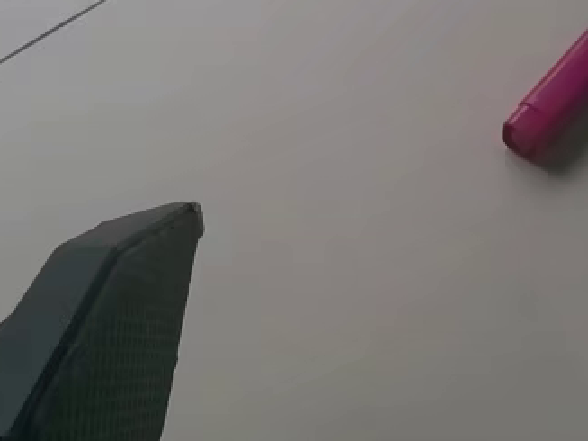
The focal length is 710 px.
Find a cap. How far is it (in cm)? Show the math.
Pixel: (567, 92)
Edges: (546, 74), (583, 108)
Span in the image = √((583 - 546)² + (108 - 74)²) = 50 px
Physical span ≈ 1.1 cm
Depth = focal length · physical span / span in the image = 710 · 1.1 / 50 = 15.6 cm
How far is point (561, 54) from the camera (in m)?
0.165
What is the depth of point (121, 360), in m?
0.072
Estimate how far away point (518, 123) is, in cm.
15.0
